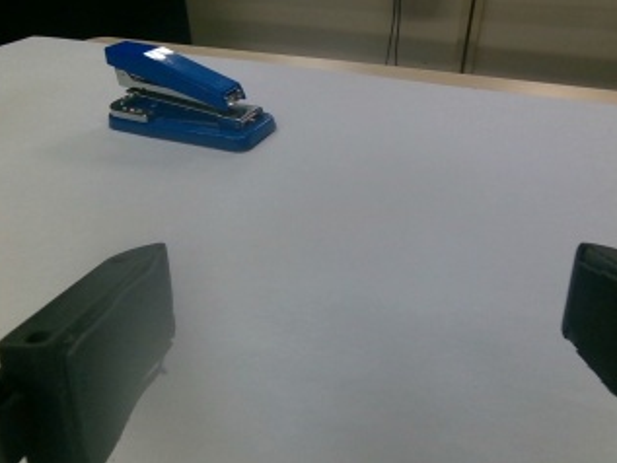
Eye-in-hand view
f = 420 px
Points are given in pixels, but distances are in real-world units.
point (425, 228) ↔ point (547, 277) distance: 2.5 inches
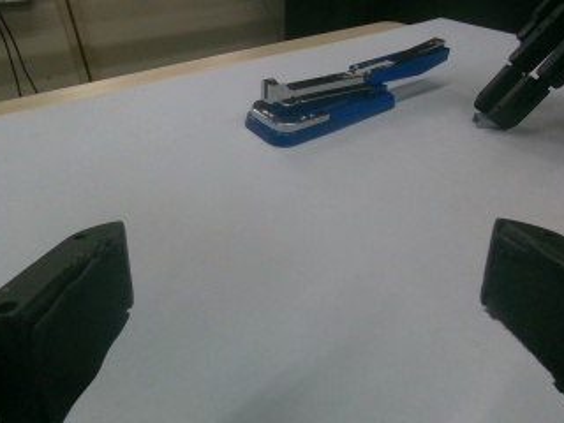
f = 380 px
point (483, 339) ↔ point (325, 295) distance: 2.8 inches
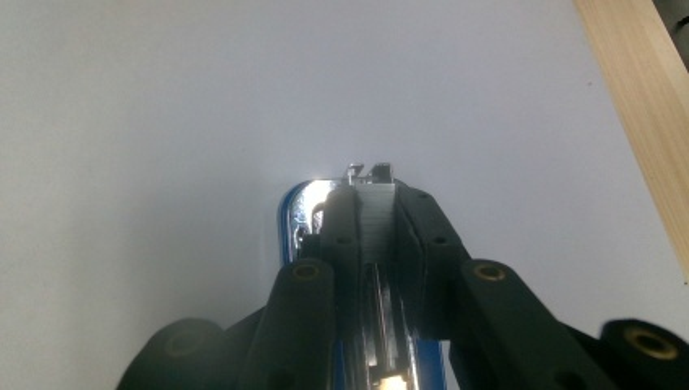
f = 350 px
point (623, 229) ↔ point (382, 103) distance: 5.2 inches
